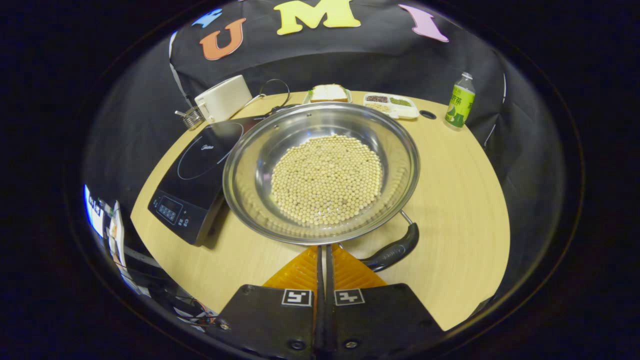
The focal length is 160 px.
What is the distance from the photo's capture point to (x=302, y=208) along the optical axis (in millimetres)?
203

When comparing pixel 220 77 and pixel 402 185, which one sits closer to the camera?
pixel 402 185

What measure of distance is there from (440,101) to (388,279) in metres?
0.817

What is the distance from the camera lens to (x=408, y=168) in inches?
6.50

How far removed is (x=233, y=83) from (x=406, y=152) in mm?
639

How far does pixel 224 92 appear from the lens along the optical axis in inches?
15.82

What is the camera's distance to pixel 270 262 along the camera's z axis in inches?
7.63

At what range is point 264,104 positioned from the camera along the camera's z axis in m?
0.516

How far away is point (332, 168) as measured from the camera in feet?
0.753

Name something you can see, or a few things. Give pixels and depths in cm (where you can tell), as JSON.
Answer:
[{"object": "divided tray", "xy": [390, 104], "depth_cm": 38.7}, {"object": "white toaster", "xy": [222, 97], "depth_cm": 40.5}, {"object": "sandwich plate", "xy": [327, 93], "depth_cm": 41.8}, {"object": "black induction cooktop", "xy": [192, 172], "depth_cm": 24.7}, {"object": "green bottle", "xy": [460, 102]}, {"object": "wide steel pot", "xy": [395, 150], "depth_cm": 19.7}]

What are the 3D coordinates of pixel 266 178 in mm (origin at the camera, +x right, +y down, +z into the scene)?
(-83, -9, 232)

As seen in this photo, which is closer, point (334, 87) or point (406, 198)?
point (406, 198)

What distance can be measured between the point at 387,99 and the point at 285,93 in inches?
16.02

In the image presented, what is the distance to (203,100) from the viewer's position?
14.22 inches

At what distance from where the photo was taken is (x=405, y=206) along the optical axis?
0.726 feet

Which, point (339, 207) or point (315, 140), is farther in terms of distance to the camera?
point (315, 140)

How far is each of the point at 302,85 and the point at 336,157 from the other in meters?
0.587

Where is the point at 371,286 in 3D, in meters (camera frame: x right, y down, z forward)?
(0.031, 0.073, 0.078)
